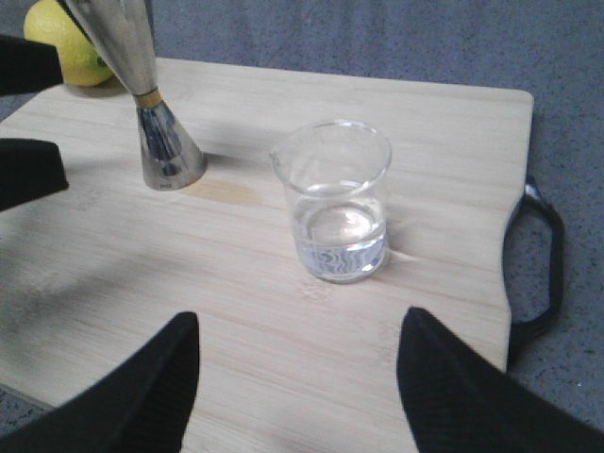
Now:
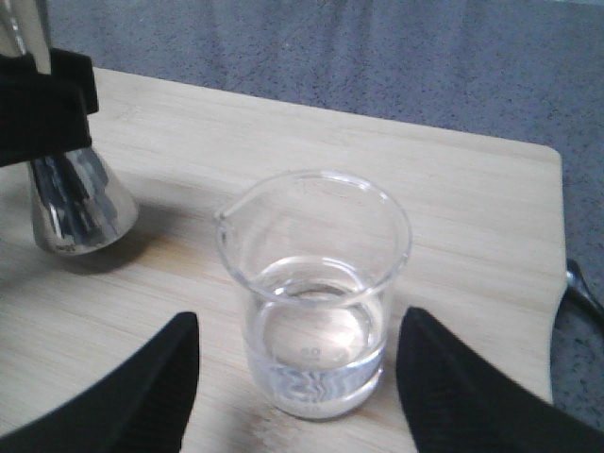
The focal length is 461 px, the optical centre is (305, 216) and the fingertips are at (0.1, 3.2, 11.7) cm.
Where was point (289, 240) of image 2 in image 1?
[317, 169]
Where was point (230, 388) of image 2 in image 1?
[286, 269]
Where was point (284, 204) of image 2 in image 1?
[312, 146]
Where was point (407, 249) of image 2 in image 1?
[388, 162]
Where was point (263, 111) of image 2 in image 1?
[293, 82]
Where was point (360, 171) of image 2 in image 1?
[371, 122]
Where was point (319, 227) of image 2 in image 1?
[336, 158]
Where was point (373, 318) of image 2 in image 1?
[375, 214]
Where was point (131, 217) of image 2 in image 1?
[204, 168]
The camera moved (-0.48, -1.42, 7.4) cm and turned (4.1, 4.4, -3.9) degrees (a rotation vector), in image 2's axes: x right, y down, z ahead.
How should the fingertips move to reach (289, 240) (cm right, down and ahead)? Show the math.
In image 1: (317, 169)
Lens distortion: small
With the camera's turn undone = (317, 169) rotated by (-4.1, -4.4, 3.9) degrees = (284, 202)
Disparity in y = 202 − 240 = -38 px
Pixels from centre = 202 − 216 = -14 px
Depth = (focal length × move down − pixels from centre × move ahead) / disparity = (461 × (-1.42) − (-14) × 7.4) / (-38) = (-654.62 − (-103.6)) / (-38) = -551.02 / (-38) = 14.5 cm
Right of the camera = (x − centre x) × depth / focal length = (289 − 305) × 14.5 / 461 = -0.5 cm
Down from the camera = (y − centre y) × depth / focal length = (240 − 216) × 14.5 / 461 = 0.8 cm
From the fingertips = (right, down, depth) − fingertips = (-0.5, 0.8, 14.5) − (0.1, 3.2, 11.7) = (-0.6, -2.4, 2.8) cm
Would closing now pinch that exact spot? no
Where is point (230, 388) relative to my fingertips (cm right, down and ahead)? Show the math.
In image 1: (286, 269)
Lens distortion: small
With the camera's turn undone = (286, 269) rotated by (-4.1, -4.4, 3.9) degrees = (245, 301)
Disparity in y = 301 − 388 = -87 px
Pixels from centre = 301 − 216 = 85 px
Depth = (focal length × move down − pixels from centre × move ahead) / disparity = (461 × (-1.42) − 85 × 7.4) / (-87) = (-654.62 − 629) / (-87) = -1283.62 / (-87) = 14.8 cm
Right of the camera = (x − centre x) × depth / focal length = (230 − 305) × 14.8 / 461 = -2.4 cm
Down from the camera = (y − centre y) × depth / focal length = (388 − 216) × 14.8 / 461 = 5.5 cm
From the fingertips = (right, down, depth) − fingertips = (-2.4, 5.5, 14.8) − (0.1, 3.2, 11.7) = (-2.5, 2.3, 3.1) cm
Would closing now pinch that exact spot? no
